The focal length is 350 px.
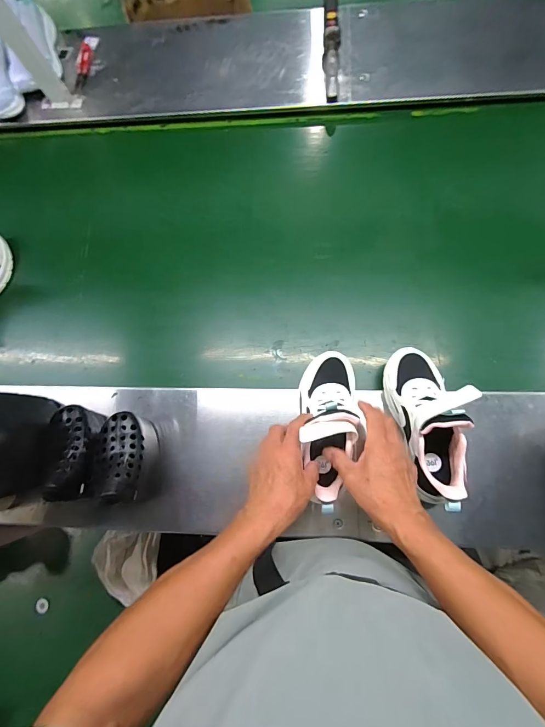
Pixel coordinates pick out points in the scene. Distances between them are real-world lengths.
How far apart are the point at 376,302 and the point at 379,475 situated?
0.339 meters

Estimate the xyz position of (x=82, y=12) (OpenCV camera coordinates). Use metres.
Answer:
(-0.905, -1.671, 1.662)

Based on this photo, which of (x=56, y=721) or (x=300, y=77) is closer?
(x=56, y=721)

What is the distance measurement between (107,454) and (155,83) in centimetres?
75.2

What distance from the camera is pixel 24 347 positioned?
2.231 feet

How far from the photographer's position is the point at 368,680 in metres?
0.224

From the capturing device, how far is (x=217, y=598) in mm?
340

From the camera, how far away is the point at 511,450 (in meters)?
0.557

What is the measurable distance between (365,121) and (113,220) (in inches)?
21.37

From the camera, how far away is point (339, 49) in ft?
2.155

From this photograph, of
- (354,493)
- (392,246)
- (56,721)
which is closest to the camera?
(56,721)

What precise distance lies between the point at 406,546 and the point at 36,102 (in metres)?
1.048

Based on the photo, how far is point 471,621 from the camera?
31.4 centimetres

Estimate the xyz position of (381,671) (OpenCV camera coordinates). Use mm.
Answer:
(72, 203, 230)

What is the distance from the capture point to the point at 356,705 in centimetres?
20.8

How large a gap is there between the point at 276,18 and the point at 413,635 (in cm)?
104.7

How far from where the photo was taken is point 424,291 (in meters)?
0.643

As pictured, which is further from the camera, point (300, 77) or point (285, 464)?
point (300, 77)

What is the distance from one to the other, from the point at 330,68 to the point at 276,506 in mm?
782

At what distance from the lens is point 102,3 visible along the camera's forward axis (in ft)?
5.594

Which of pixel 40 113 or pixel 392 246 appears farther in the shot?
pixel 40 113

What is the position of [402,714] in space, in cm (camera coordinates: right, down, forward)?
(7.5, 20.4, 20.3)

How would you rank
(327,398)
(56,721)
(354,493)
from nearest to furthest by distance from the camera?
(56,721), (354,493), (327,398)
